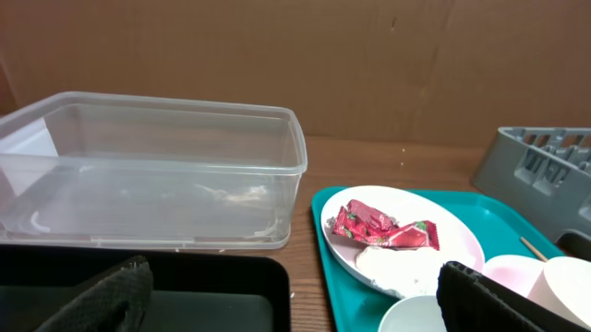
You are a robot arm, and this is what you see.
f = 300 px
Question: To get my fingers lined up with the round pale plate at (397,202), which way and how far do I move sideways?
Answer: right by 14.2 centimetres

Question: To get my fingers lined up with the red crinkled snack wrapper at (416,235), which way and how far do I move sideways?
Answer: right by 13.4 centimetres

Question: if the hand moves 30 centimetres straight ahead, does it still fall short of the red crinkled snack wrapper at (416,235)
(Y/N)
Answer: N

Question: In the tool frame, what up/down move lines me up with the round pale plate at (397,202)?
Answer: down by 15.8 centimetres

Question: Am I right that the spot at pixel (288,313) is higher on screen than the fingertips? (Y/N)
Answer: N

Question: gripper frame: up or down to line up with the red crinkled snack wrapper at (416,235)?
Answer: down

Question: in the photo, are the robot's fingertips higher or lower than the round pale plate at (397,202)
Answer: lower

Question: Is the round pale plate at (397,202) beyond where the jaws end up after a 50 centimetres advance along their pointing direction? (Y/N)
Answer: N

